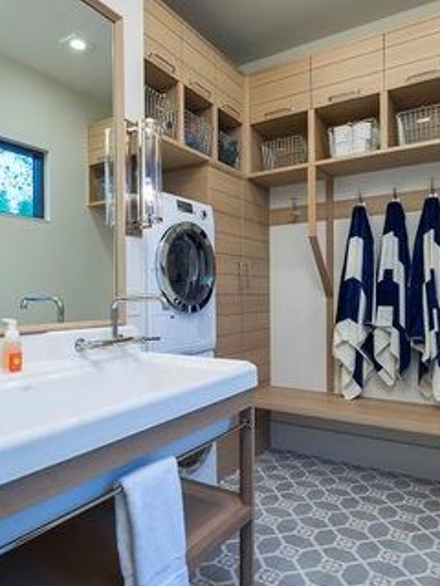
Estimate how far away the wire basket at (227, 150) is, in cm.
302.0
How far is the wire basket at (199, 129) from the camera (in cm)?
268.4
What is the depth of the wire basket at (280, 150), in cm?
322.3
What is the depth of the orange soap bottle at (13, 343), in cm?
141.7
